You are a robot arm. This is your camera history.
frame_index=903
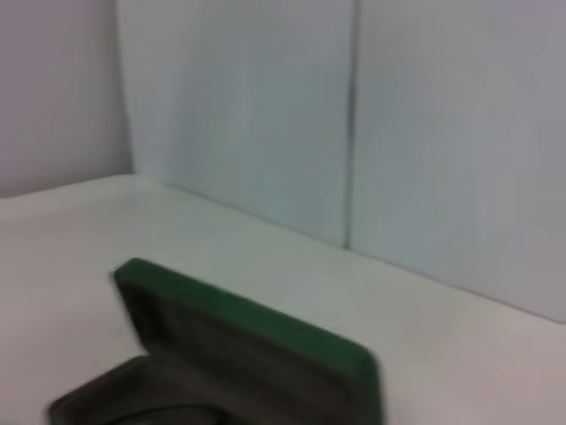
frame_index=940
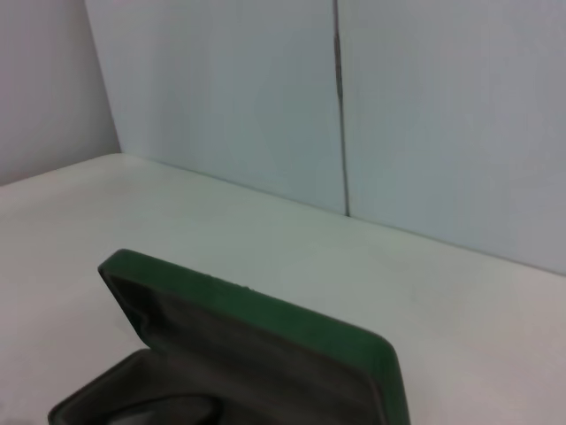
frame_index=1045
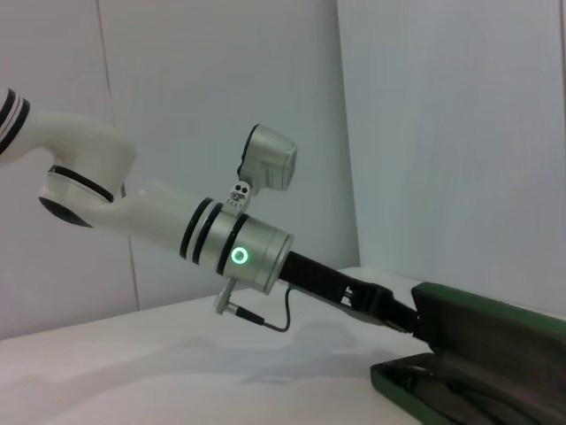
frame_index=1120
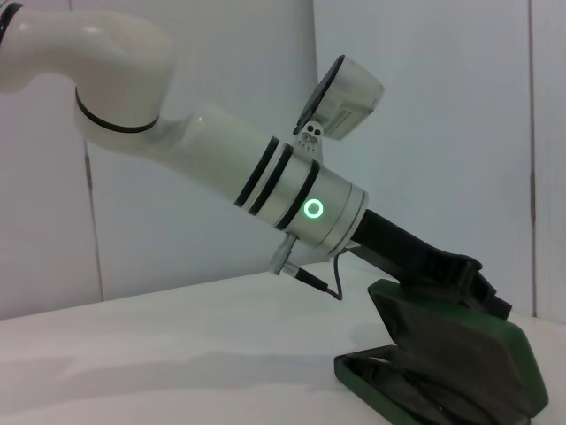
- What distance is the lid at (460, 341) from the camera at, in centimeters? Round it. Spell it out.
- Thirty-five centimetres
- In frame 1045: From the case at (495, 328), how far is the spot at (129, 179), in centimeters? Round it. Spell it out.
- Fifty centimetres
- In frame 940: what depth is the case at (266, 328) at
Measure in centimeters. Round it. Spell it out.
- Twenty centimetres
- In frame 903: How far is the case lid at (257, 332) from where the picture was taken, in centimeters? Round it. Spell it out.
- Twenty-two centimetres
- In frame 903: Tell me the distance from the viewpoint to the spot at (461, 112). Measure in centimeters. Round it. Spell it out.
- Thirty-six centimetres
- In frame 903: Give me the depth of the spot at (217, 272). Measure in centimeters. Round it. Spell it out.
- Forty-three centimetres
